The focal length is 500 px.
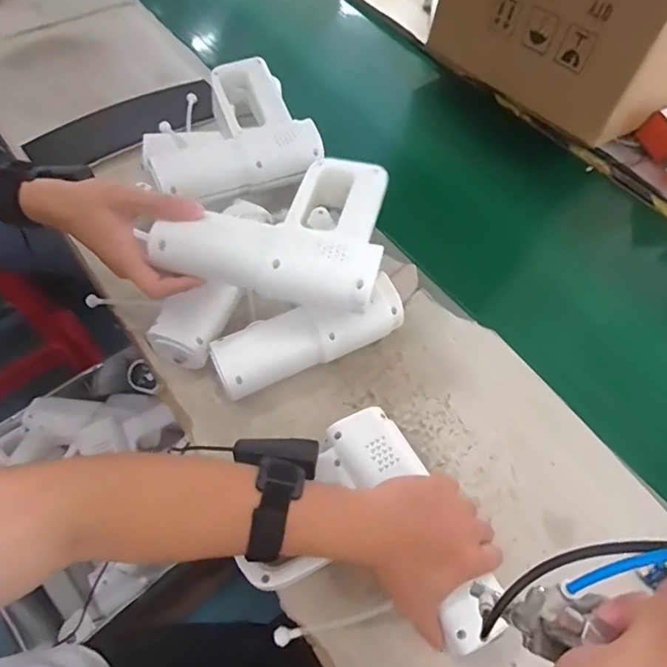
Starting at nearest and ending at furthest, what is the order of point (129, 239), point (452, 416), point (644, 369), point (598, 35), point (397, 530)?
1. point (397, 530)
2. point (129, 239)
3. point (452, 416)
4. point (598, 35)
5. point (644, 369)

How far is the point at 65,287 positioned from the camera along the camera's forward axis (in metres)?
1.029

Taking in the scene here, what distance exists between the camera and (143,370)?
87.5 cm

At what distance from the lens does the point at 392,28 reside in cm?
104.0

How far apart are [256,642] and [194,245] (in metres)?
0.484

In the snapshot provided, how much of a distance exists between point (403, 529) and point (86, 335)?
3.443 ft

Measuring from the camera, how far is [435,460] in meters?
0.517

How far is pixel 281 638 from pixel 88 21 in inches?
42.56

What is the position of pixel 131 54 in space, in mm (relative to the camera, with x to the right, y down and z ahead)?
(-345, -476, 848)

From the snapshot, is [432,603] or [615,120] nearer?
[432,603]

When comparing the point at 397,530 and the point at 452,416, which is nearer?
the point at 397,530

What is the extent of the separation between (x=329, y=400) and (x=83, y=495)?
265mm

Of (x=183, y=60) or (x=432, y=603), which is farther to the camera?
(x=183, y=60)

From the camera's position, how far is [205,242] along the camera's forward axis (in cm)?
46.5

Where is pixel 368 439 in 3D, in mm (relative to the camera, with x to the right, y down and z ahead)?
(33, 97, 457)

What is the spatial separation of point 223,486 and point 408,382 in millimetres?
266

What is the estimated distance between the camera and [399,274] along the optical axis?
63.4 cm

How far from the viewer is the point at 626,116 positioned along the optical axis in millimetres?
746

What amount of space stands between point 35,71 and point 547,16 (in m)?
0.803

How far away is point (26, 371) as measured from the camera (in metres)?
1.177

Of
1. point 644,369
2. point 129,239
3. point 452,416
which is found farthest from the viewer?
point 644,369

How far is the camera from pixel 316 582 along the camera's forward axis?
443 millimetres

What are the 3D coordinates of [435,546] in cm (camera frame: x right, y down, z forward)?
(7.8, 16.4, 38.4)
